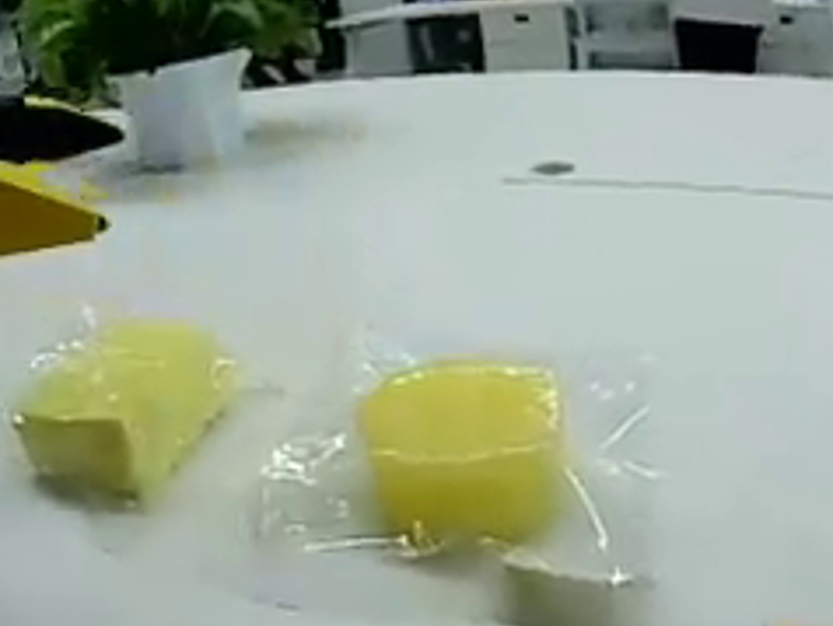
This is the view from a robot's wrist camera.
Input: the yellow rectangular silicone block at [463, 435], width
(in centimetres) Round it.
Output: I'd say 7cm.
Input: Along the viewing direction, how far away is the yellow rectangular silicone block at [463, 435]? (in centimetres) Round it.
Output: 25cm from the camera.
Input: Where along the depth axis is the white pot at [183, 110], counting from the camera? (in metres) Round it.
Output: 0.82m or so.
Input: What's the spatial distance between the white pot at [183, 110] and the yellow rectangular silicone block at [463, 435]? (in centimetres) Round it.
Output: Around 67cm.
